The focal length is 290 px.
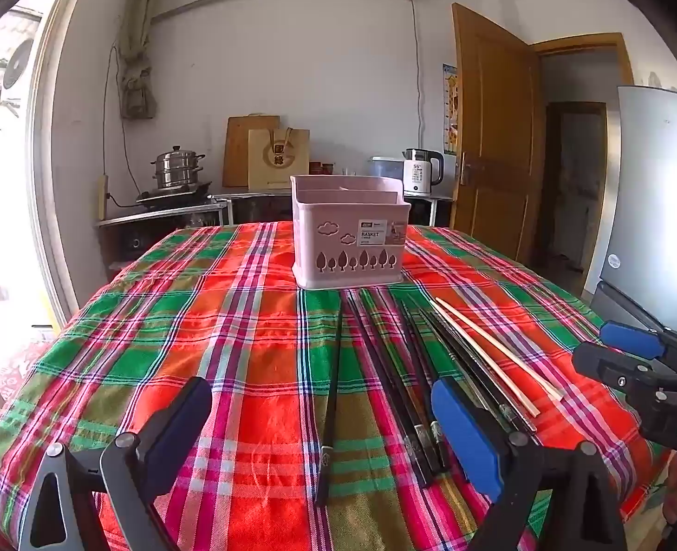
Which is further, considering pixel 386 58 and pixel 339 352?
pixel 386 58

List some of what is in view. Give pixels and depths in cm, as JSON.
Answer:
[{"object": "pink utensil basket", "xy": [348, 233], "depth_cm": 35.1}]

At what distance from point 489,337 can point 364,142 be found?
5.339 ft

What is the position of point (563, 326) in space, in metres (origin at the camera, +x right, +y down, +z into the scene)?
(0.310, 0.060, 0.296)

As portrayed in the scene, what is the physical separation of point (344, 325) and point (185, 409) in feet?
0.723

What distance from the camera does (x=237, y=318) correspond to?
0.934 feet

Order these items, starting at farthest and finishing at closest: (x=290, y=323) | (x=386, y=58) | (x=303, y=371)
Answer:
(x=386, y=58), (x=290, y=323), (x=303, y=371)

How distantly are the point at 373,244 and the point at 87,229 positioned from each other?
1.411m

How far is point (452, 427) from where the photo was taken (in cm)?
8.4

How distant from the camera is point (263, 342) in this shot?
0.253m

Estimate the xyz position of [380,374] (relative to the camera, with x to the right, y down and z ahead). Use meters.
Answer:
(0.034, 0.079, 0.220)

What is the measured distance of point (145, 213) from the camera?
3.618 ft

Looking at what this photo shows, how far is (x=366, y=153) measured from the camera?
1658 mm

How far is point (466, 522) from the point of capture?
10.0 centimetres

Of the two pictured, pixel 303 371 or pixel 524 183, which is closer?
pixel 303 371

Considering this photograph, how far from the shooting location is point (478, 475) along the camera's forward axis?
0.061 metres

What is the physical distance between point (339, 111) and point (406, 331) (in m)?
1.650

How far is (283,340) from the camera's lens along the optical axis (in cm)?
26.0
